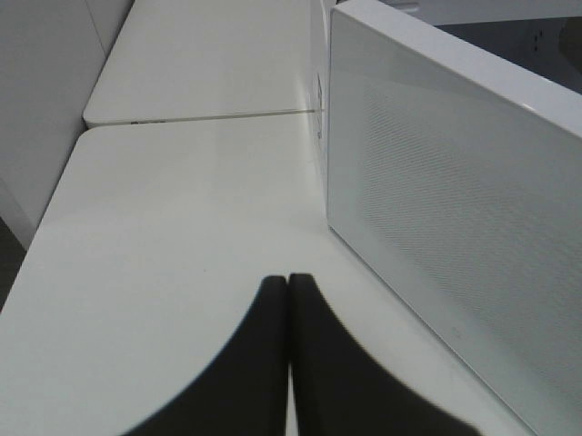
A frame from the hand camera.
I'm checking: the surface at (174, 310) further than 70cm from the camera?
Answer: no
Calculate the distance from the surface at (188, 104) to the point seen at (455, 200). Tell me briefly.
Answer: Roughly 48.3cm in a straight line.
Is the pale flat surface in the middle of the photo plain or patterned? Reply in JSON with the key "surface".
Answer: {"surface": "plain"}
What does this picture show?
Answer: It shows a bare white surface with a large grey panel standing on the right and a dark pointed gripper coming in from the bottom.
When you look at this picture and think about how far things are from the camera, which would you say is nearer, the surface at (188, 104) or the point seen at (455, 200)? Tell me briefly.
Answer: The closer one is the point seen at (455, 200).
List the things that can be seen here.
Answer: A pale flat surface, a grey panel with a white edge, a pale panel at the back, and a dark pointed gripper.
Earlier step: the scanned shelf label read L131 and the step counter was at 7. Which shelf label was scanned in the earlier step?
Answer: Label L131
